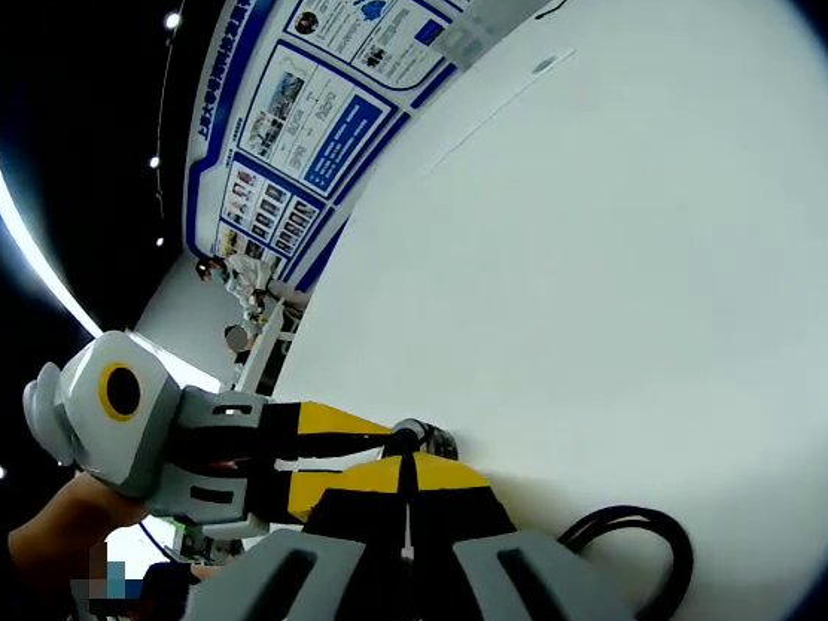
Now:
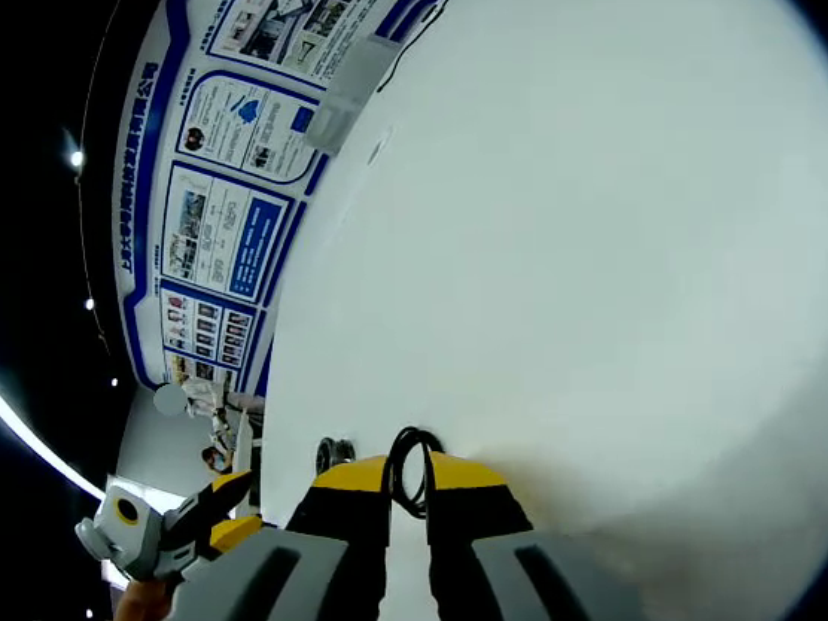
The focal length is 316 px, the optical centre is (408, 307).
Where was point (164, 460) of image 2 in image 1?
[186, 327]
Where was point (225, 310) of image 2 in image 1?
[293, 197]
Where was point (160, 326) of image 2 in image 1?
[221, 198]
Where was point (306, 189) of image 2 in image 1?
[413, 102]
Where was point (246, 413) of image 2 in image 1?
[282, 303]
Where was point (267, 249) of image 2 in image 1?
[355, 149]
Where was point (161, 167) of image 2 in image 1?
[264, 44]
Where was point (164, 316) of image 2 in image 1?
[229, 188]
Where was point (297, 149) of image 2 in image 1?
[415, 60]
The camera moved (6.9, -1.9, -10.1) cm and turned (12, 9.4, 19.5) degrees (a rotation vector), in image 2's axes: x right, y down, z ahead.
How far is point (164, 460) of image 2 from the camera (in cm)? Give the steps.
Match in image 1: (186, 327)
Lens distortion: too large to triangulate
Estimated depth: about 280.0 cm
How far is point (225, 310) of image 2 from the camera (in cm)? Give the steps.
Match in image 1: (293, 197)
Lens distortion: too large to triangulate
Estimated depth: about 271.5 cm
